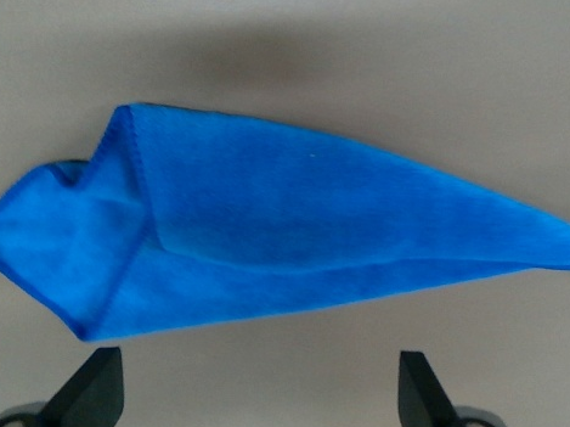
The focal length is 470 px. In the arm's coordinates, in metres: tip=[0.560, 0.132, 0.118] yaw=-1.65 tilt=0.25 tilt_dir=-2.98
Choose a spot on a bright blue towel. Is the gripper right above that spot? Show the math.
Bright blue towel: at (199, 218)
Where the gripper would land: (262, 227)
Error right in the image ≈ -0.034 m
Error up in the image ≈ 0.008 m
Image right, in the arm's axes = (cos(yaw), sin(yaw)) = (cos(-1.65), sin(-1.65)) = (-0.079, -0.997)
Image up, in the arm's axes = (-sin(yaw), cos(yaw)) = (0.997, -0.079)
Move = error right × image right + error up × image up = -0.034 × (-0.079, -0.997) + 0.008 × (0.997, -0.079) = (0.011, 0.033) m
Target = tip + move = (0.560, 0.132) + (0.011, 0.033) = (0.571, 0.165) m
Distance to move = √(0.011² + 0.033²) = 0.035 m
Lined up (within 0.02 m)? 0.035 ≥ 0.02, so no
